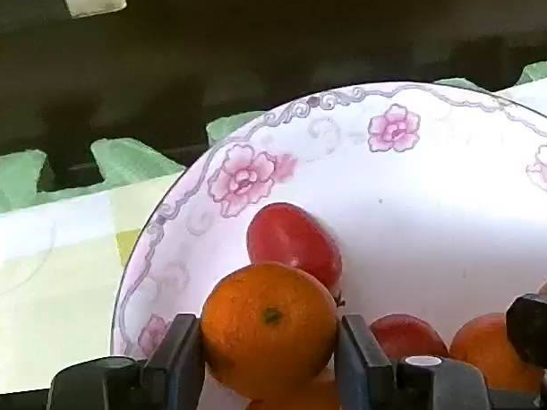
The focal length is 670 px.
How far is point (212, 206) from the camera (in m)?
0.22
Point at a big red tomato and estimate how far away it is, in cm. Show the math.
Position in the image: (285, 234)
Edge pixels: (249, 224), (340, 258)
Apparent size = √((340 − 249)² + (258 − 224)²) = 97 px
Physical size ≈ 3.0 cm
Depth = focal length × physical size / apparent size = 670 × 3.0 / 97 = 20.7 cm
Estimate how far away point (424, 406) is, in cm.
10.4
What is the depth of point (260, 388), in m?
0.14
